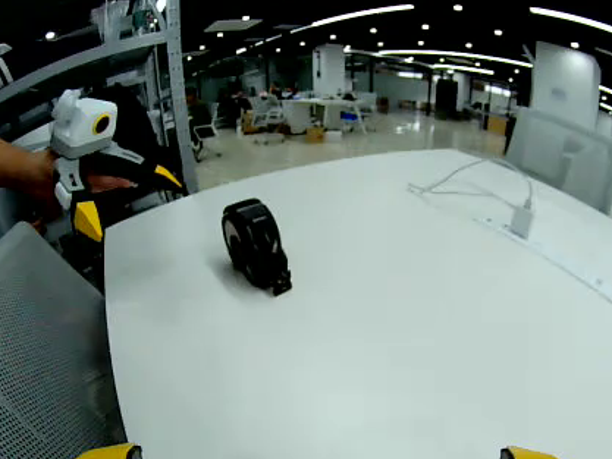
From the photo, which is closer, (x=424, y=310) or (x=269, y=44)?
(x=424, y=310)

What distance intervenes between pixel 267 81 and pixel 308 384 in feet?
19.895

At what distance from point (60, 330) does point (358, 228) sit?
1.280 feet

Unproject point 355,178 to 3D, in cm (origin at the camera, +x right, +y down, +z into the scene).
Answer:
(9.7, -10.4, 60.9)

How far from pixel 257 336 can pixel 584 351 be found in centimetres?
33.2

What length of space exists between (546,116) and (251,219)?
1.113 m

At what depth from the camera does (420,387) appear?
0.200 metres

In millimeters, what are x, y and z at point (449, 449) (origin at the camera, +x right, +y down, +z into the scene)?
(97, 142, 152)

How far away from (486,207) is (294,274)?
1.239 ft

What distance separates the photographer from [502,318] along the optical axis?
255 millimetres

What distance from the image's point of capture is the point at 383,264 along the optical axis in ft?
1.129

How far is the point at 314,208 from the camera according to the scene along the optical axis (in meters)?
0.487

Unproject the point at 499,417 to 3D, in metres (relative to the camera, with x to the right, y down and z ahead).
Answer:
(0.145, 0.131, 0.166)

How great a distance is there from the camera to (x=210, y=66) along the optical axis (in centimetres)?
520.4

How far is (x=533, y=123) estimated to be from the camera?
87.4 cm

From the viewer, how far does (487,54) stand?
428.0 cm

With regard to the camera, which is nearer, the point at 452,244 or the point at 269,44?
the point at 452,244

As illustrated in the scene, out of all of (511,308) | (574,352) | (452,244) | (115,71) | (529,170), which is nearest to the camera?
(574,352)

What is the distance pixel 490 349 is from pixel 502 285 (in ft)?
0.353

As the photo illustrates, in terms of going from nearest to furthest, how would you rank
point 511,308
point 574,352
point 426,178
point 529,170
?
point 574,352 < point 511,308 < point 426,178 < point 529,170

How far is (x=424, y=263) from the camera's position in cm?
34.4

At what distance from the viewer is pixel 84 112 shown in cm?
27.0

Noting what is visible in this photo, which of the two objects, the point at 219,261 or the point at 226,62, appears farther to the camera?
the point at 226,62
